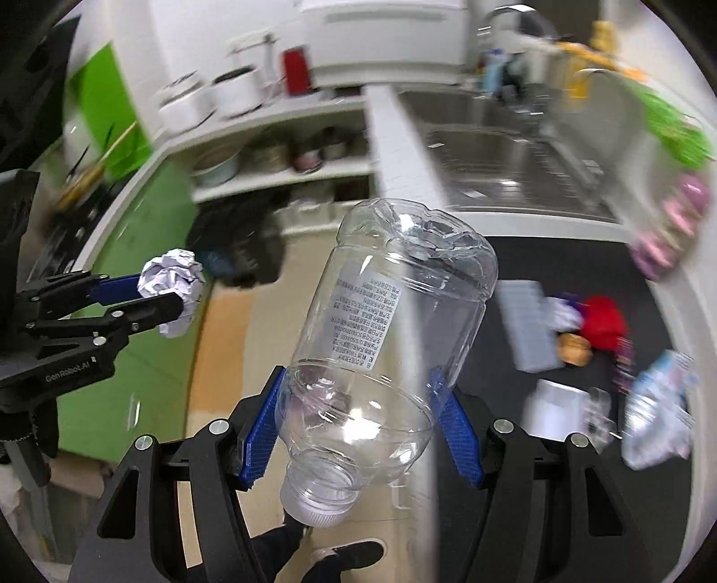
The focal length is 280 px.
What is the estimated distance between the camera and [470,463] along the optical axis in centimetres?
6.9

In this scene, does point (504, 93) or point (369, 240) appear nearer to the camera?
point (369, 240)

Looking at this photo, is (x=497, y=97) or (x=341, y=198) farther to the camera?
(x=341, y=198)

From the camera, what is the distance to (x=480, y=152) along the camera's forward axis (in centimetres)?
59.1

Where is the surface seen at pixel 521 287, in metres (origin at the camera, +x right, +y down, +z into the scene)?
(0.181, -0.019, 0.274)

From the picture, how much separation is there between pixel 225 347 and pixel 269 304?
30.8 cm

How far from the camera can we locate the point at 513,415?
0.214m

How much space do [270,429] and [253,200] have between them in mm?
1311

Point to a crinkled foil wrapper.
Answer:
(658,403)

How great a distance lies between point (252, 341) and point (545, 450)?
1.280 metres

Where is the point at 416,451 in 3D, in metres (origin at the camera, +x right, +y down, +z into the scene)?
(0.020, 0.054, 0.090)

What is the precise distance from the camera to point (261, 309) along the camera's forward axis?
129.5 centimetres

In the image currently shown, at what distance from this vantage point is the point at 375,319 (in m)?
0.089

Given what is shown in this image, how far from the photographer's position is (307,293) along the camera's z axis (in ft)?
4.327

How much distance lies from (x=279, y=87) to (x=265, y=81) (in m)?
0.123

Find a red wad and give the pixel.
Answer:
(602, 320)

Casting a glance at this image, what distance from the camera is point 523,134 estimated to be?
0.530 metres

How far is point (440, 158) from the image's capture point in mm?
458

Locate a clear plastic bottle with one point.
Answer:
(385, 323)

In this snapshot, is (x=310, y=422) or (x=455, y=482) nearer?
(x=310, y=422)
